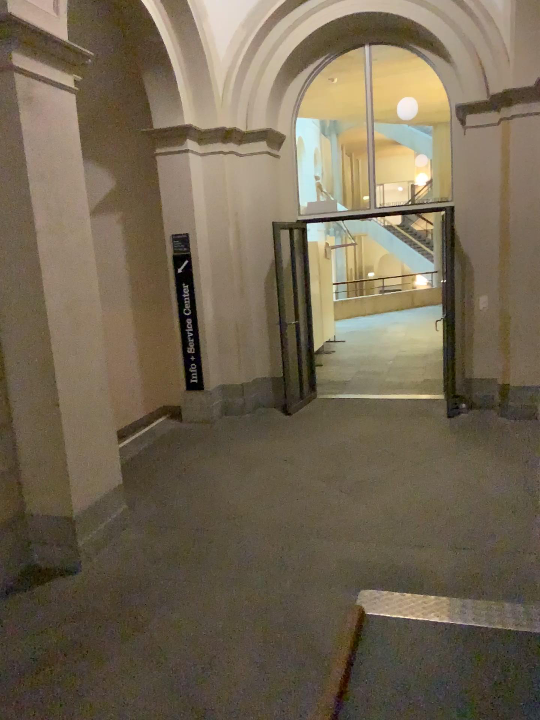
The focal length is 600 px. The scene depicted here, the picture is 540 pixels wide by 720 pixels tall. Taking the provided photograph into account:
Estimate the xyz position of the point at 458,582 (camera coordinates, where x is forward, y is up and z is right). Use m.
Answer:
(3.21, -1.21, 1.01)

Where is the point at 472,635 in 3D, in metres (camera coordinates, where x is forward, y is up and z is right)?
(2.73, -1.27, 0.92)

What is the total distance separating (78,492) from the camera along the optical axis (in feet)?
12.1

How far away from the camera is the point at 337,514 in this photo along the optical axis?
413 centimetres

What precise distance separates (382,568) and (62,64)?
348 cm

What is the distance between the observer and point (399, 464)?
493 centimetres

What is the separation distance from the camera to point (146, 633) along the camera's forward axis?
2975 millimetres

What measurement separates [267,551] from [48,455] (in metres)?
1.47

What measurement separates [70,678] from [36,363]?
170 centimetres

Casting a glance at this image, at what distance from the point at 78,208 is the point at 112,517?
208 cm

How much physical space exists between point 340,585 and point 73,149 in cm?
297

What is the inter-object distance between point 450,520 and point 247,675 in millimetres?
1837

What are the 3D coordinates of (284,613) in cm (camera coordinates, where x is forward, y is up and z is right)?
(306, -131, 7)

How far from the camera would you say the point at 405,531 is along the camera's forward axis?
3.81 metres

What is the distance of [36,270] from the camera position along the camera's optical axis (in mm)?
3432

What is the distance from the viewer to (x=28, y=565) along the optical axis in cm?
360

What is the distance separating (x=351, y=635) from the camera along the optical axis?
8.43ft

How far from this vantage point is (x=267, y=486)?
15.3 feet
